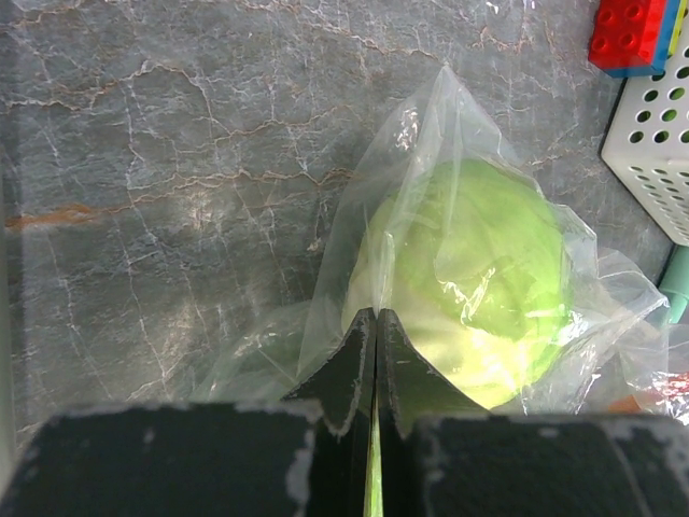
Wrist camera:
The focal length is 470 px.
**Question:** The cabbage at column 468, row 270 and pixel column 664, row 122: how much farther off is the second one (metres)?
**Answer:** ~0.130 metres.

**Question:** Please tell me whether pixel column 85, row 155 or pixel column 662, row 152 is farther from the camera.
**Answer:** Pixel column 662, row 152.

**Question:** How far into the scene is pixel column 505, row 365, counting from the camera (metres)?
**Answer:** ~0.148 metres.

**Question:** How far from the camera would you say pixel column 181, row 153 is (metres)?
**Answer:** ~0.159 metres.

